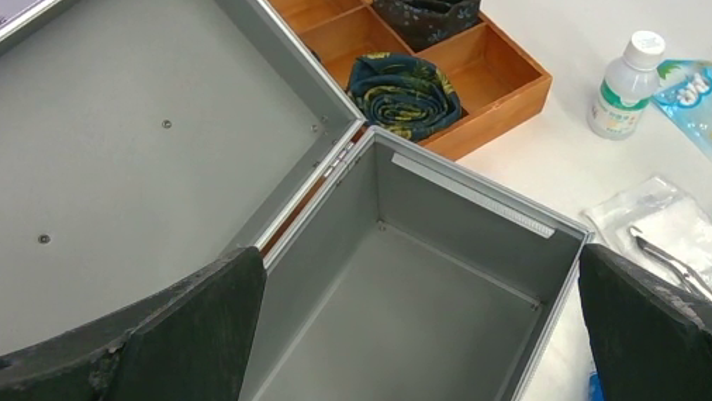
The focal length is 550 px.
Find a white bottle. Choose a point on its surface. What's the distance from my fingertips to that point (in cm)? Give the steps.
Where the fingertips would meet: pixel (417, 257), depth ≈ 14.9 cm
White bottle: pixel (629, 87), depth ≈ 46.3 cm
Ahead = object depth − fingertip depth = 46.3 − 14.9 = 31.4 cm
Right of the fingertips ≈ 17.4 cm
Down from the fingertips ≈ -10.2 cm
Total distance = √(ahead² + right² + down²) = √(31.4² + 17.4² + (-10.2)²) = 37.3 cm
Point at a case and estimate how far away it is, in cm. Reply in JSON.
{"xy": [156, 127], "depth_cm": 30.6}
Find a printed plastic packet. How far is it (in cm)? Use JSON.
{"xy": [707, 106], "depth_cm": 52.0}
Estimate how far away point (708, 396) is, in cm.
8.1
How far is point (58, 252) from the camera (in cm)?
27.1
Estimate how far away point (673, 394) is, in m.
0.09
